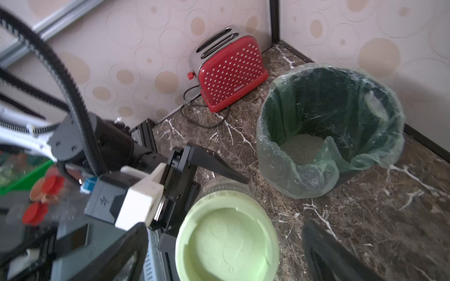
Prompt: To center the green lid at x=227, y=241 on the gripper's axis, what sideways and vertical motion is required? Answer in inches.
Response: Right: 0.1 inches / down: 1.2 inches.

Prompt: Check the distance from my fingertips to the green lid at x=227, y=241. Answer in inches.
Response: 1.2 inches.

